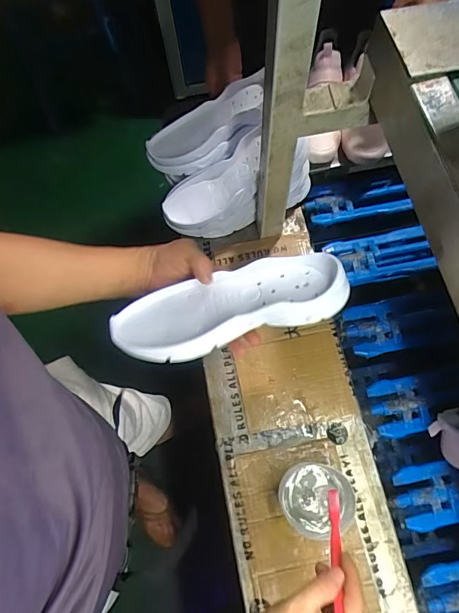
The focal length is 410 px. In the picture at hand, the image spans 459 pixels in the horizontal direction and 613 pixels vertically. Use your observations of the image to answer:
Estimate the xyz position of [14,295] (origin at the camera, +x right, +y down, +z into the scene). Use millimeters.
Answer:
(-250, -13, 481)

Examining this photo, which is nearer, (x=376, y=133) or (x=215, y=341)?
(x=215, y=341)

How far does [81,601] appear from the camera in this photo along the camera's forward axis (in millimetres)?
338

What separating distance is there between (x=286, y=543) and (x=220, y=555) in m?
0.838

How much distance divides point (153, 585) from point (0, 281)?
1.221 m

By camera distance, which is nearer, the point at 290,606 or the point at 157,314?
the point at 290,606

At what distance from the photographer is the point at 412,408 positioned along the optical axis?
690 mm

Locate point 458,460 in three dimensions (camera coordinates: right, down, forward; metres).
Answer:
(0.358, 0.241, 0.648)

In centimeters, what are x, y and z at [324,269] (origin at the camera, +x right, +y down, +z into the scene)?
(11.3, -4.4, 48.9)

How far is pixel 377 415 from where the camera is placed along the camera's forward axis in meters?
0.690

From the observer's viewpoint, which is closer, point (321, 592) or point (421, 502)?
point (321, 592)

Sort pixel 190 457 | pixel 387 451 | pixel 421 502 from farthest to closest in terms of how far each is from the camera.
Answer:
1. pixel 190 457
2. pixel 387 451
3. pixel 421 502

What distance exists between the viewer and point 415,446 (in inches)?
33.39

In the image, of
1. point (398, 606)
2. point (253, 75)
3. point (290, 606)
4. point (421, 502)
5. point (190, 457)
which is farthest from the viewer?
point (190, 457)

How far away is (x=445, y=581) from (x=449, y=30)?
716 millimetres

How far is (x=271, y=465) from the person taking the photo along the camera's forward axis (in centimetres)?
63.5

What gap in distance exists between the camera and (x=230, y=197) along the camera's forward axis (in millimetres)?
684

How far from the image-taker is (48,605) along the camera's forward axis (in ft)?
0.987

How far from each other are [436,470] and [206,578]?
94.2 cm

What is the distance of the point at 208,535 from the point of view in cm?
132.0

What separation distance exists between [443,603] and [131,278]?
2.078 feet

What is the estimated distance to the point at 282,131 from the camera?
520mm

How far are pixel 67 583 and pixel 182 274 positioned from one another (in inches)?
12.77
